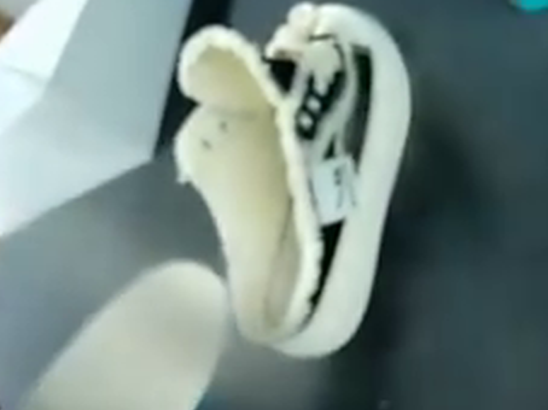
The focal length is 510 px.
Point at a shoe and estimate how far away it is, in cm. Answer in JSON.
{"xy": [288, 148], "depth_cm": 25.9}
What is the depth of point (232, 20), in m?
0.529
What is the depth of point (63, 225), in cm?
60.0
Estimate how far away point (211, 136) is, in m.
0.319
